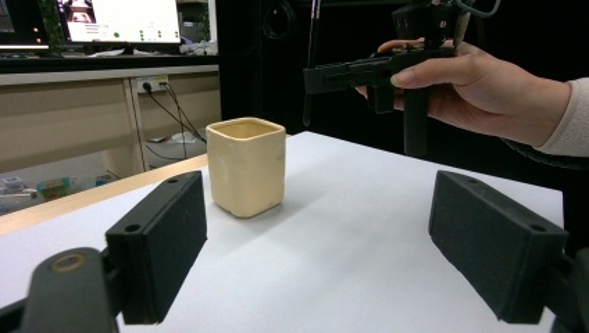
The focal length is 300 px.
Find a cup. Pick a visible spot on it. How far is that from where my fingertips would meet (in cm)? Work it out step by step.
Where the fingertips would meet: pixel (320, 186), depth ≈ 11.4 cm
Cup: pixel (246, 167), depth ≈ 34.9 cm
Ahead = object depth − fingertip depth = 34.9 − 11.4 = 23.5 cm
Right of the fingertips ≈ -6.5 cm
Down from the fingertips ≈ -0.7 cm
Distance = √(ahead² + right² + down²) = √(23.5² + (-6.5)² + (-0.7)²) = 24.4 cm
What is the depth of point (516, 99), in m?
0.257
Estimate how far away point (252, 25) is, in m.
1.411
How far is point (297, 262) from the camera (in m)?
0.313
